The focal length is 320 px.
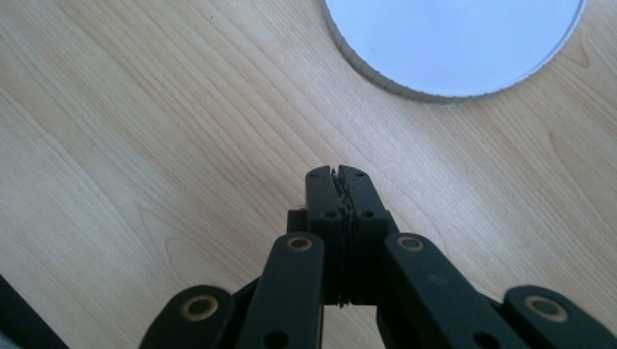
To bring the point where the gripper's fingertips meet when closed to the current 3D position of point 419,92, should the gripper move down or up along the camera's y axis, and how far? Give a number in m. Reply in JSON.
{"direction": "up", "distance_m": 0.058}

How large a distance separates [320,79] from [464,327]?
0.606 ft

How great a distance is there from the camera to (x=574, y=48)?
20.9 cm

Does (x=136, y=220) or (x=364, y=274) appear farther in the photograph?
(x=136, y=220)

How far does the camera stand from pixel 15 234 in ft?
0.695

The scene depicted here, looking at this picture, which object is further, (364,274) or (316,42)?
(316,42)

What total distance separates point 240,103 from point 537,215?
211mm

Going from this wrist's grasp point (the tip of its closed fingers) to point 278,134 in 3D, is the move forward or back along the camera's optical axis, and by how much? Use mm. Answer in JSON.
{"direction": "forward", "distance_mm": 98}

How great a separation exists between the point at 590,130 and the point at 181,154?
10.72 inches

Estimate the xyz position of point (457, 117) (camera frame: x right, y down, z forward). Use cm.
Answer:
(9.9, -3.8, 20.9)

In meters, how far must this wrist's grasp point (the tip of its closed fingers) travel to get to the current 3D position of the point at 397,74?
0.120

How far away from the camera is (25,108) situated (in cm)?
21.2

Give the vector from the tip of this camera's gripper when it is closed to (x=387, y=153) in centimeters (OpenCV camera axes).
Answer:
(4.4, -2.0, 9.7)

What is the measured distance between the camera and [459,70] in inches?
7.80

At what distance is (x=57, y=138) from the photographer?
0.212 metres

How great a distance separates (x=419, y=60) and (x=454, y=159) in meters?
0.068

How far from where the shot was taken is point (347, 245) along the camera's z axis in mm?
82

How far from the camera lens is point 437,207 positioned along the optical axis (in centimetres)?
20.9

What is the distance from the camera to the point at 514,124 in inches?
8.22

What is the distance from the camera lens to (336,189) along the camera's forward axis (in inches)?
4.04

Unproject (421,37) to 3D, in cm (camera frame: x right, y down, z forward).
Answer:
(7.2, -8.7, 19.9)

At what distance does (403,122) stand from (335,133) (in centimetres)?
4.6

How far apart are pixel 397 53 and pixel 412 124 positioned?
0.046 metres

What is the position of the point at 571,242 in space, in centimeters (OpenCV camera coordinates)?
(17.4, 4.5, 20.8)

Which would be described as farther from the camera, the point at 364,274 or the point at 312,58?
the point at 312,58
